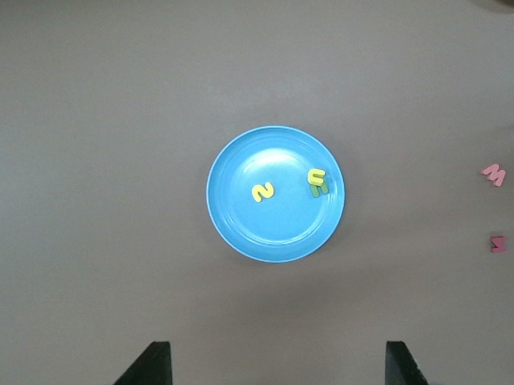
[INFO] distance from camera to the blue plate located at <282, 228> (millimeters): 547
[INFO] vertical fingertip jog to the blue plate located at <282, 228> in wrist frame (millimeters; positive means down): -3
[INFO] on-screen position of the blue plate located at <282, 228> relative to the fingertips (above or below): above
